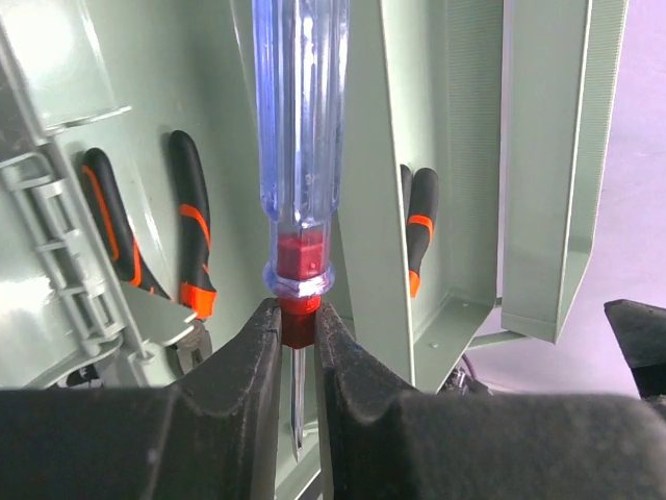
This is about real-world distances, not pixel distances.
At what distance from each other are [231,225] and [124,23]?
16.4 cm

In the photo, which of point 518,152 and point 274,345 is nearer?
point 274,345

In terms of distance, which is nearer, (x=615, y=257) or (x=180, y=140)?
(x=180, y=140)

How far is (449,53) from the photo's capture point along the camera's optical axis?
1.119 feet

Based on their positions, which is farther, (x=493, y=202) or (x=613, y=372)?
(x=613, y=372)

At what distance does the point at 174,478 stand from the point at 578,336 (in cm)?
82.4

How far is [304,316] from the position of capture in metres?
0.130

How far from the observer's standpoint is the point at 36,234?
0.530 feet

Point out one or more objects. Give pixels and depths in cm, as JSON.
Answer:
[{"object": "screwdriver", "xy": [300, 125], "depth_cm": 10.3}]

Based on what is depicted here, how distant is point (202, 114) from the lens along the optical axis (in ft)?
1.086

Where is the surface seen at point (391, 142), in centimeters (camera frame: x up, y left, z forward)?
(5.6, -3.0, 23.8)

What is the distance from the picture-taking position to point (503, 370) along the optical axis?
0.851 metres

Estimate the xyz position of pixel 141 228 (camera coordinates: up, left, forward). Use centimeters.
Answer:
(1.5, 13.1, 29.8)

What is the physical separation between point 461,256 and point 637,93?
1.114ft

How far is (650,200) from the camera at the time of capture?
60.3cm

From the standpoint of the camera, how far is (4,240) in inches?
6.09

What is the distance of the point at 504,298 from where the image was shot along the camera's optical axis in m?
0.385
